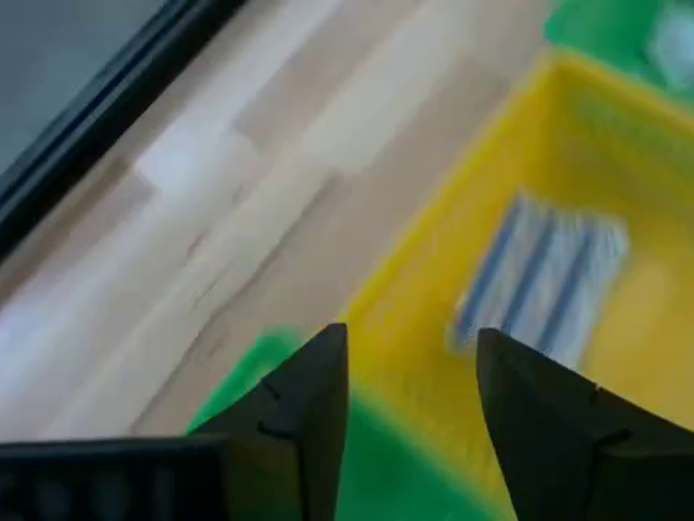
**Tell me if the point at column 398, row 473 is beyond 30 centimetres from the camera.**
Nope.

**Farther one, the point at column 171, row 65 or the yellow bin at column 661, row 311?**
The point at column 171, row 65.

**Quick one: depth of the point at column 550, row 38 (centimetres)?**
Approximately 18.4 centimetres.

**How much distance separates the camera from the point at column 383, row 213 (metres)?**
Approximately 0.239 metres.

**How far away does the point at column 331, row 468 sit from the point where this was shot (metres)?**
Approximately 0.081 metres.

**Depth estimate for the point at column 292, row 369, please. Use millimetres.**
Approximately 81 millimetres.

